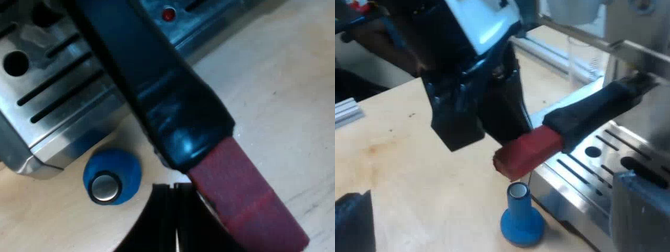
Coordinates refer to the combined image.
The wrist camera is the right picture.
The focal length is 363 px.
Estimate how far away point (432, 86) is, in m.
0.213
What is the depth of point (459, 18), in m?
0.196
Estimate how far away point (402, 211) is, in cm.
47.0
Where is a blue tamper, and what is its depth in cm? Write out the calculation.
Position in the image: (522, 218)
Endpoints: (504, 210), (543, 219)
Span in pixels = sqrt((543 - 504)**2 + (219 - 210)**2) = 40 px
Physical span ~ 4.6 cm
Distance from the camera = focal length * physical span / span in pixels = 363 * 4.6 / 40 = 41.7 cm
